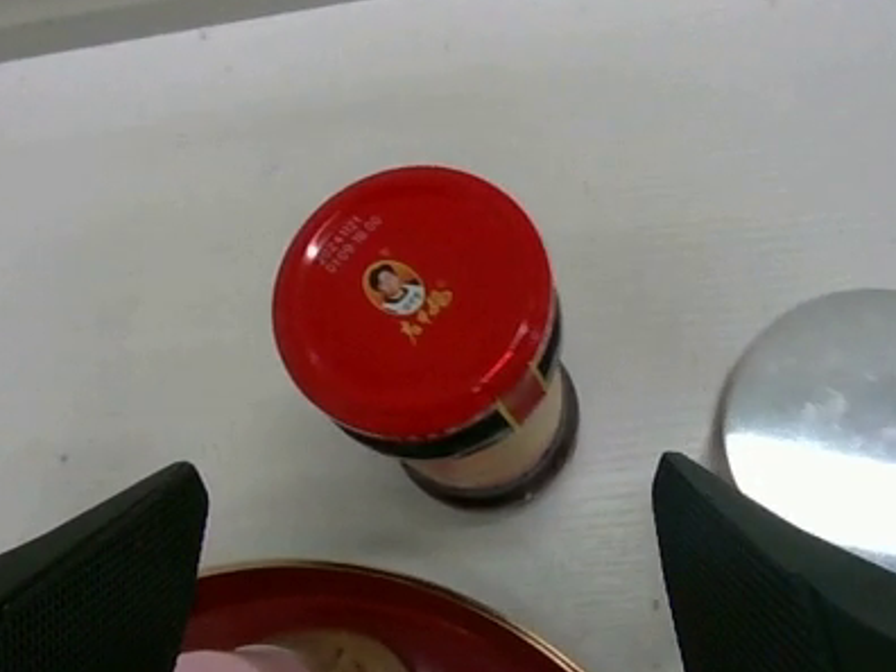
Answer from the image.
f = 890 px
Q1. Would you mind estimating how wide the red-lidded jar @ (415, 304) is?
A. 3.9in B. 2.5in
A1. B

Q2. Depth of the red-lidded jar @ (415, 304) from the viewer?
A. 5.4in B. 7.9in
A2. B

